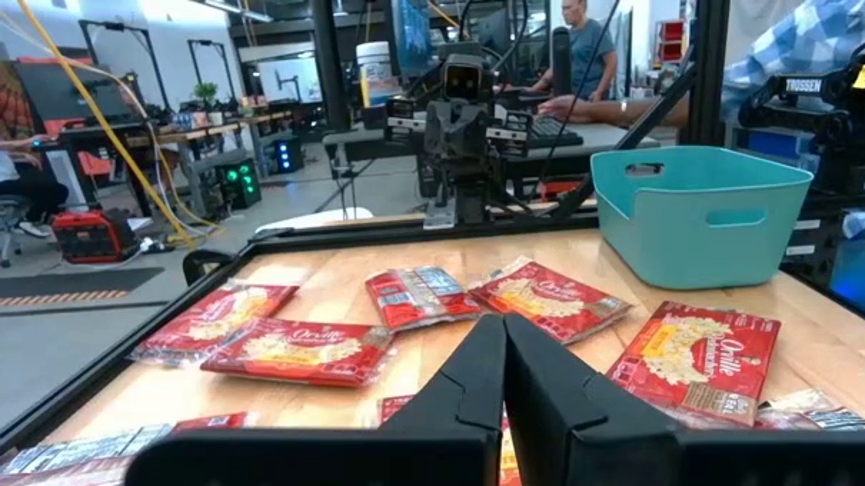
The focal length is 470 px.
1. To bring the basket @ 697,202 over to the red popcorn bag @ 566,308, does the robot need to move it down or up in the image?
a. down b. up
a. down
2. Would translating the basket @ 697,202 in the image's +x direction increase its horizontal distance from the gripper?
a. Yes b. No
a. Yes
3. To get the red popcorn bag @ 566,308 to the horizontal middle of the wrist-camera image, which way does it need to be moved sideways?
a. right b. left
b. left
4. Does pushing the gripper 78 cm ahead make its fingertips overshoot the basket @ 697,202?
a. Yes b. No
a. Yes
5. Would moving the gripper ahead by 70 cm leave its fingertips short of the red popcorn bag @ 566,308?
a. No b. Yes
a. No
